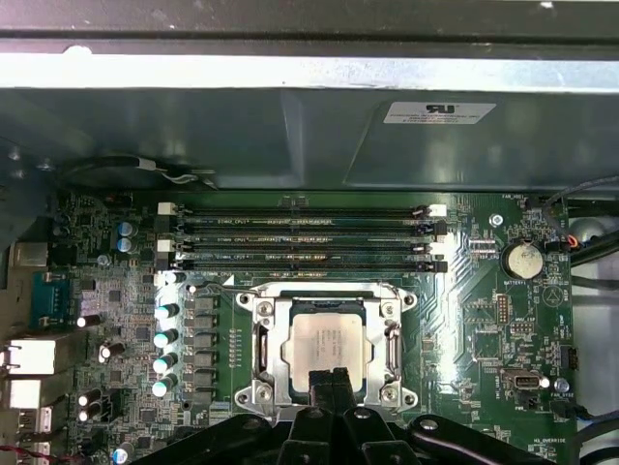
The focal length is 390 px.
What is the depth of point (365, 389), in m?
0.210
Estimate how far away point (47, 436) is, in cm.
20.0
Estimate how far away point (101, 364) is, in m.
0.217
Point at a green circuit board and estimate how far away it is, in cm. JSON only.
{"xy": [482, 322], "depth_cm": 22.0}
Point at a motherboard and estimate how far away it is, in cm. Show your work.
Pixel: (177, 281)
Endpoints: (33, 328), (572, 326)
Apparent size = √((572 - 33)² + (328 - 326)²) = 539 px
True size ≈ 30.5 cm
Depth = focal length × true size / apparent size = 390 × 30.5 / 539 = 22.1 cm
